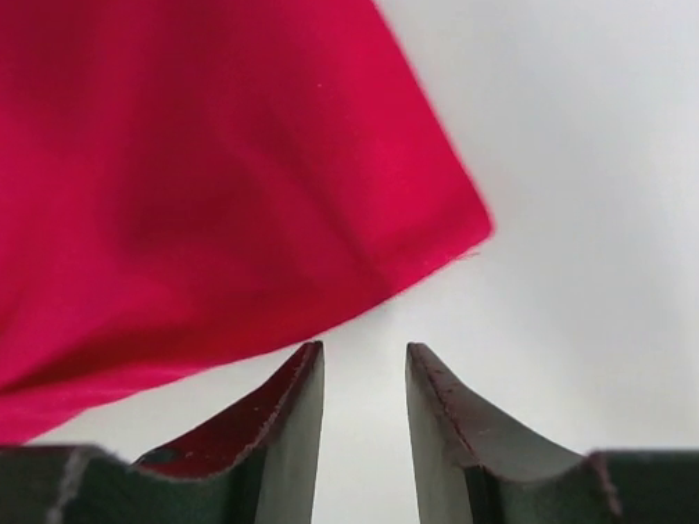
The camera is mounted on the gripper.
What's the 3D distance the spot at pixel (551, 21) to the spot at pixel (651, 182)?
6 cm
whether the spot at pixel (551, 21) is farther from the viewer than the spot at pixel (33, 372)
no
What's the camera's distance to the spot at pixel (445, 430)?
8 cm
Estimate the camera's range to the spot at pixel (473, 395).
10 cm
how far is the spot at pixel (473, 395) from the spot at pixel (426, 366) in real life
2 cm
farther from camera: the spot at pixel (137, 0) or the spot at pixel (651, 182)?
the spot at pixel (651, 182)
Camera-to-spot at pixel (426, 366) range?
12 cm
